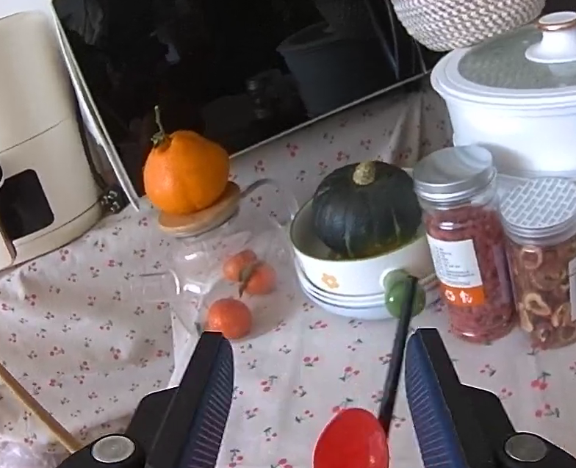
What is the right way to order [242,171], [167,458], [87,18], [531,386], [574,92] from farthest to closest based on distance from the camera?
[242,171] > [87,18] > [531,386] > [574,92] > [167,458]

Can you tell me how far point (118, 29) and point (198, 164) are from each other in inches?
7.28

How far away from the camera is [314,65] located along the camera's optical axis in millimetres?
604

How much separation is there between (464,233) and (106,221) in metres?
0.47

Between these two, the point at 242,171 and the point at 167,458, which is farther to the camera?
the point at 242,171

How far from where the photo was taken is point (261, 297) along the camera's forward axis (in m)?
0.56

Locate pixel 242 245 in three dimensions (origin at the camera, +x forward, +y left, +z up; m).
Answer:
(0.516, 0.044, -0.011)

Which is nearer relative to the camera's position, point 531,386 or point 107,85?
point 531,386

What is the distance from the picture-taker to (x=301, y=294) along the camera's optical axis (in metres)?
0.55

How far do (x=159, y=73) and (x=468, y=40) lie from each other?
12.50 inches

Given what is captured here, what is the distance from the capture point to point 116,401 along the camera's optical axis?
67.0 centimetres

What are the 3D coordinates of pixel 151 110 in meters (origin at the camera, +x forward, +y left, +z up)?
(0.560, 0.147, 0.131)

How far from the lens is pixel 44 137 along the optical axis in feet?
1.98

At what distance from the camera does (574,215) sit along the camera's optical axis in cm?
31.5

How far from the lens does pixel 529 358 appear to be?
0.38m

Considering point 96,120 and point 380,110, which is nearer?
point 96,120

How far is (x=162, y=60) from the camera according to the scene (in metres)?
0.54

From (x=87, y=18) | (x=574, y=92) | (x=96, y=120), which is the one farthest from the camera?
(x=96, y=120)

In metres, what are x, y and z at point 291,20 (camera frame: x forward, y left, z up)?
(0.573, -0.002, 0.237)

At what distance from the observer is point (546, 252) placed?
330mm

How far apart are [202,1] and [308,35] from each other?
0.13 m

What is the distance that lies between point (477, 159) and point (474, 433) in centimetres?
30.7

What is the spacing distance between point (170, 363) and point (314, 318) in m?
0.28
